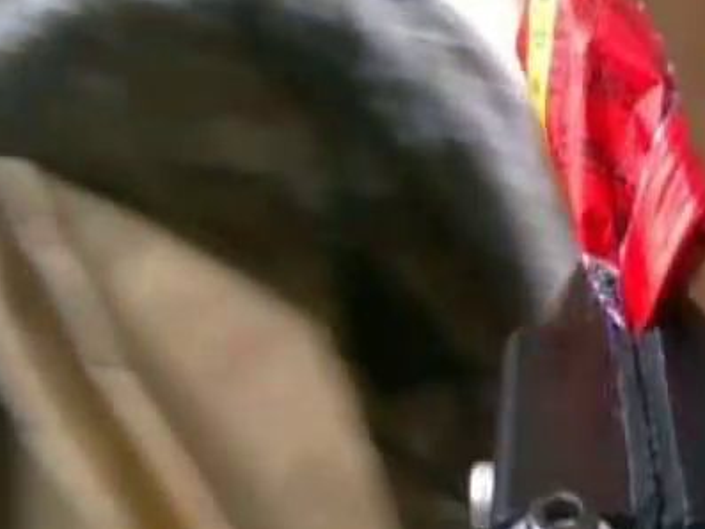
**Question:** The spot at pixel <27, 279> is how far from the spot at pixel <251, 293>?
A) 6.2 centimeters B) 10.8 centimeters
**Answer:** A)

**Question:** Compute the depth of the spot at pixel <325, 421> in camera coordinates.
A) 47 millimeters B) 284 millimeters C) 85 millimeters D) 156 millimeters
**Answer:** B)

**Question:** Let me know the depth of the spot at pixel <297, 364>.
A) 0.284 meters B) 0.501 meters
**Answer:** A)

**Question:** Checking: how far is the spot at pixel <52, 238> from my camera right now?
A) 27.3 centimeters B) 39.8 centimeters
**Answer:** A)

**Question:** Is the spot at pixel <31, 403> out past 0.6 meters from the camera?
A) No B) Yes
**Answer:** A)

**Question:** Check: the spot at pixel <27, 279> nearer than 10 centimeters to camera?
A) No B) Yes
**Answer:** A)

